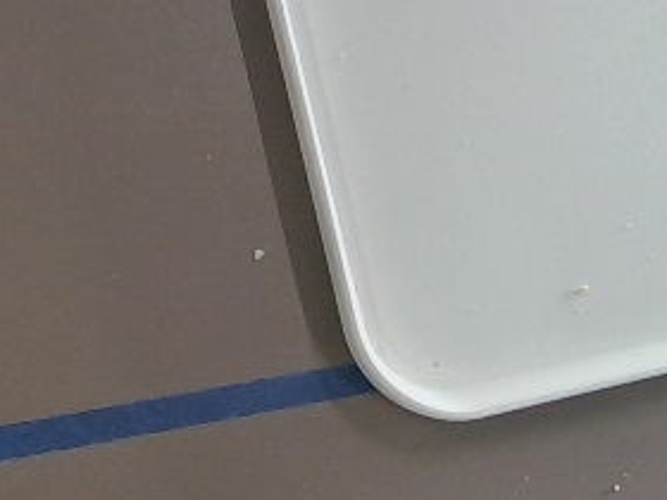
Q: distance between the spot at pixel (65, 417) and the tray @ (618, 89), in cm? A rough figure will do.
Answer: Roughly 22 centimeters.
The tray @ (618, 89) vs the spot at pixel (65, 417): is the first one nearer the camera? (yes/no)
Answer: No.
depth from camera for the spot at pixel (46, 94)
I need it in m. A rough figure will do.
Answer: Roughly 0.31 meters.
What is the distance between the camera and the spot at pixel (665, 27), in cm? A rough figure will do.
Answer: Roughly 40 centimeters.
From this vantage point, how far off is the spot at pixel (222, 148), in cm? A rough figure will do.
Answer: Roughly 33 centimeters.
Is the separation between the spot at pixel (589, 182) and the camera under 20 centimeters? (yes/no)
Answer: No.
